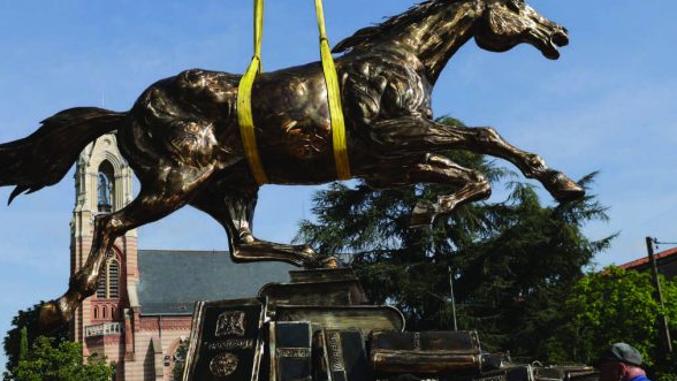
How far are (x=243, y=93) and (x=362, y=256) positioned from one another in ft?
71.8

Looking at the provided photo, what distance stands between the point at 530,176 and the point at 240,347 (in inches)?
105

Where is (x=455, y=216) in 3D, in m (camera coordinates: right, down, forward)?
(4.02, 0.91, 28.83)

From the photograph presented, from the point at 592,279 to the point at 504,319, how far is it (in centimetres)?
331

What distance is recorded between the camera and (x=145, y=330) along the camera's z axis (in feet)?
193

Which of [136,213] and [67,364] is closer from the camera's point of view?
[136,213]

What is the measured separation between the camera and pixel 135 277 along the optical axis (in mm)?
60895

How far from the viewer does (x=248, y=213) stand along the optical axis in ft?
24.7

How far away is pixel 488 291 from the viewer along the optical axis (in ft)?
92.4

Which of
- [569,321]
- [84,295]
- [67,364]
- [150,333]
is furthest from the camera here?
[150,333]

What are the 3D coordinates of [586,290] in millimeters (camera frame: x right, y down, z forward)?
(8173, 3298, 27687)

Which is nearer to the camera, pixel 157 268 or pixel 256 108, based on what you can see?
pixel 256 108

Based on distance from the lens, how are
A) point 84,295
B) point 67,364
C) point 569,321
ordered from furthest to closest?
point 67,364 > point 569,321 > point 84,295

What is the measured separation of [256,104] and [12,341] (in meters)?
54.2

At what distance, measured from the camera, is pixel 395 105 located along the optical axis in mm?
6845

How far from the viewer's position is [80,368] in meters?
37.0

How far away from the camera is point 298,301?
21.3 ft

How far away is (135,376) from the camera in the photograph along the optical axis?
2240 inches

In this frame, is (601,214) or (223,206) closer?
(223,206)

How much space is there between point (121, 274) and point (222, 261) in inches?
339

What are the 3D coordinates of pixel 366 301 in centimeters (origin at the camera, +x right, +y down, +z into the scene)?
(22, 88, 667)

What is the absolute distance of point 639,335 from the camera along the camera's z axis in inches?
1068

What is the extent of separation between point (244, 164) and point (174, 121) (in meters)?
0.67
